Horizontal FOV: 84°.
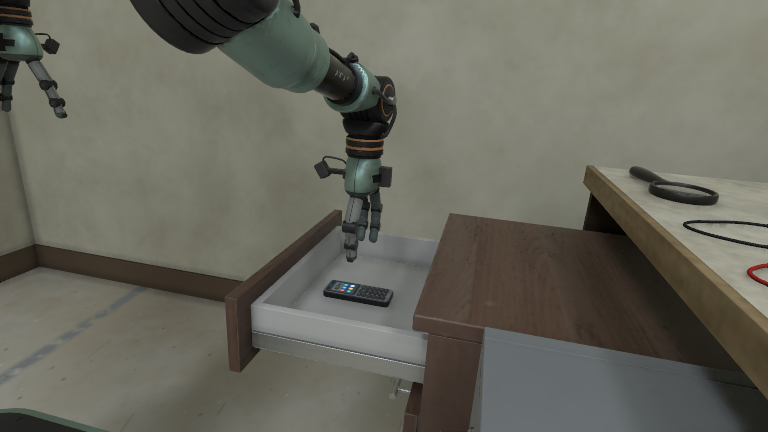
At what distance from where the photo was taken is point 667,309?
0.549 metres

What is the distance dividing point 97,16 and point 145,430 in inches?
51.27

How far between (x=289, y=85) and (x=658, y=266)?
429 millimetres

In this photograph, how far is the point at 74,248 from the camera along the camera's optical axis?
1765mm

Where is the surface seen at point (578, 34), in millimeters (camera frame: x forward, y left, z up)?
(1113, -503, 470)

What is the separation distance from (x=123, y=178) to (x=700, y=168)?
1864 mm

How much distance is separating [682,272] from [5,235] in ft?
7.173

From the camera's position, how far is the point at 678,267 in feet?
1.332

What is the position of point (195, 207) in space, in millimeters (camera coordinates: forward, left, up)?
(1561, 684, 31)

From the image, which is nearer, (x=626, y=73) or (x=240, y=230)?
(x=626, y=73)

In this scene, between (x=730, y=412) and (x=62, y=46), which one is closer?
(x=730, y=412)

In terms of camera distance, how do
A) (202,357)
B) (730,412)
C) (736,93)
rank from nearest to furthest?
(730,412) → (736,93) → (202,357)

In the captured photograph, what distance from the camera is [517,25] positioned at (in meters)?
1.141

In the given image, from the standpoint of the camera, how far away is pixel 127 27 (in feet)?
4.651

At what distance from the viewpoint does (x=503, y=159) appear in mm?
1250

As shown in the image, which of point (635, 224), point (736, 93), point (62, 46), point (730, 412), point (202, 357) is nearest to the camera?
point (730, 412)

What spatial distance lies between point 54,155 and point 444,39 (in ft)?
4.998

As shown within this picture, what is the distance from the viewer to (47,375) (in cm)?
121.5

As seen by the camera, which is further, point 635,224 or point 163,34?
point 635,224

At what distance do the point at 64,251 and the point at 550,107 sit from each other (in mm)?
1916

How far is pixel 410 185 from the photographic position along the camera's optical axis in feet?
4.399

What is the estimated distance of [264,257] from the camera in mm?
1552

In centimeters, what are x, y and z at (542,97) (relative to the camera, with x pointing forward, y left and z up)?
(117.7, -43.4, 32.4)
